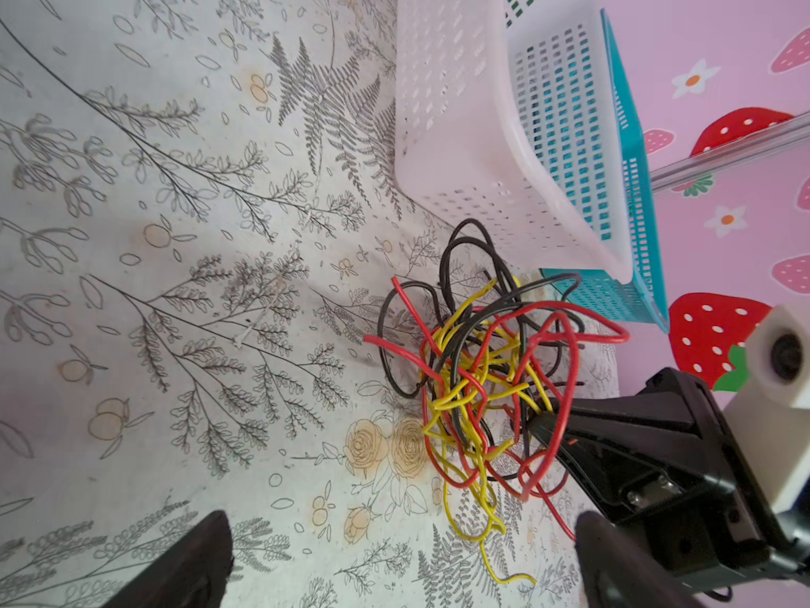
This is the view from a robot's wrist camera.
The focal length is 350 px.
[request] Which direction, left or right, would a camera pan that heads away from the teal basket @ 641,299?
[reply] left
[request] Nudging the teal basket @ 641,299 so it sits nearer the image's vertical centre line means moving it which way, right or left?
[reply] left
